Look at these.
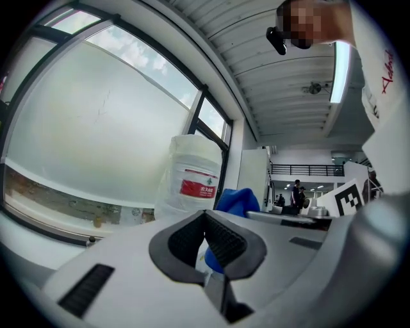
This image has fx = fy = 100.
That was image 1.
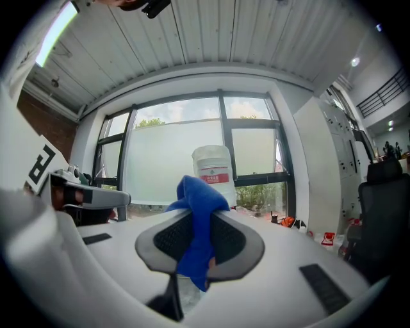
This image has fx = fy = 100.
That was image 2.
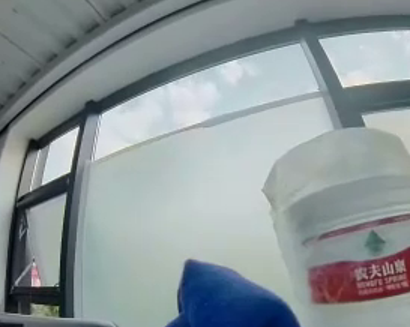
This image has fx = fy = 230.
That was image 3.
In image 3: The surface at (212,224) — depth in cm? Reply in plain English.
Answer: Along the camera's viewing axis, the surface at (212,224) is 105.6 cm out.
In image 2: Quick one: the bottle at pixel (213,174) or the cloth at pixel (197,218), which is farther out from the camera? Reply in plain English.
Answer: Out of the cloth at pixel (197,218) and the bottle at pixel (213,174), the one further from the camera is the bottle.
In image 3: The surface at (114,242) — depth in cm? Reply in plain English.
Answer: The image puts the surface at (114,242) at a depth of 125.0 cm.
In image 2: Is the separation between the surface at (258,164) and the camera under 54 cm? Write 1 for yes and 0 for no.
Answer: 0
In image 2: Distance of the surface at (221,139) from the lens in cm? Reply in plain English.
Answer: Seen from the camera, the surface at (221,139) lies at a depth of 133.3 cm.
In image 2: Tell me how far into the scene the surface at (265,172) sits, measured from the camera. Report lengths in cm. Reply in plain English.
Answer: From where the picture was taken, the surface at (265,172) is about 132.5 cm away.
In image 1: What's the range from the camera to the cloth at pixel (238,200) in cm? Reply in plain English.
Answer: In camera coordinates, the cloth at pixel (238,200) has a depth of 14.1 cm.
